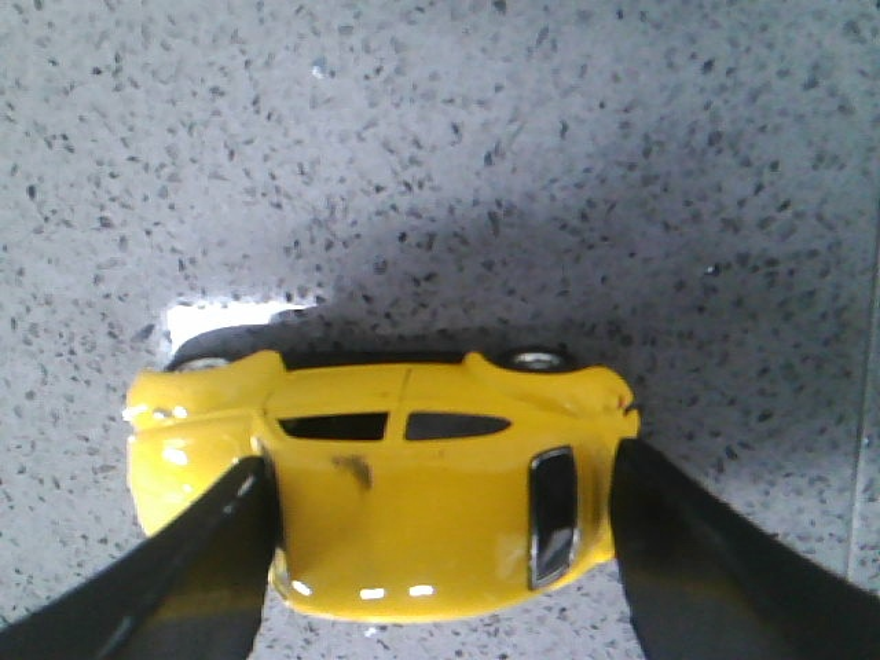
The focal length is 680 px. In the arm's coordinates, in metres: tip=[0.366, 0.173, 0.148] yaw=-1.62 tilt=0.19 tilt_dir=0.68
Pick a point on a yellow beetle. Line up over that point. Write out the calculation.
Yellow beetle: pixel (444, 480)
Spot straight below the gripper: (453, 500)
Error right in the picture ≈ 0.000 m
Error up in the picture ≈ 0.007 m
Picture right, in the arm's axes = (cos(yaw), sin(yaw)) = (cos(-1.62), sin(-1.62)) = (-0.049, -0.999)
Picture up, in the arm's axes = (-sin(yaw), cos(yaw)) = (0.999, -0.049)
Move = error right * picture right + error up * picture up = 0.000 * (-0.049, -0.999) + 0.007 * (0.999, -0.049) = (0.007, 0.000) m
New position = tip + move = (0.366, 0.173) + (0.007, 0.000) = (0.373, 0.173) m
Length of the move = sqrt(0.007^2 + 0.000^2) = 0.007 m
Lined up before moving (within 0.02 m)? 0.007 < 0.02, so yes
